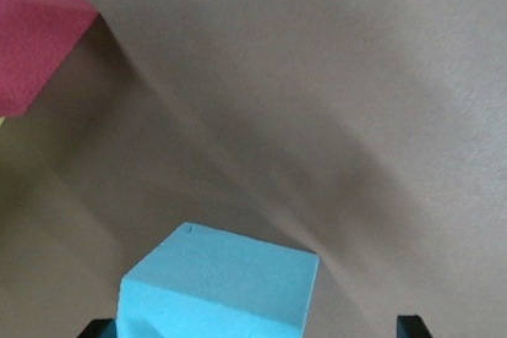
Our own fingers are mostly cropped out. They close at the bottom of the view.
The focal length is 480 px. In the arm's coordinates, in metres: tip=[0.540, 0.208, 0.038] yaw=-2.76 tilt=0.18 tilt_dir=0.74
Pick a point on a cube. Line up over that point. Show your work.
Cube: pixel (216, 334)
Where the gripper would land: (258, 322)
Offset right in the picture ≈ -0.008 m
Offset up in the picture ≈ 0.007 m, ignoring height (the point only appears below the landing spot because of the viewpoint)
Picture right, in the arm's axes = (cos(yaw), sin(yaw)) = (cos(-2.76), sin(-2.76)) = (-0.928, -0.372)
Picture up, in the arm's axes = (-sin(yaw), cos(yaw)) = (0.372, -0.928)
Move = offset right * picture right + offset up * picture up = -0.008 * (-0.928, -0.372) + 0.007 * (0.372, -0.928) = (0.010, -0.004) m
Goal = tip + move = (0.540, 0.208) + (0.010, -0.004) = (0.550, 0.204) m
Distance to move = sqrt(0.010^2 + (-0.004)^2) = 0.011 m
Lined up before moving (within 0.02 m)? 0.011 < 0.02, so yes
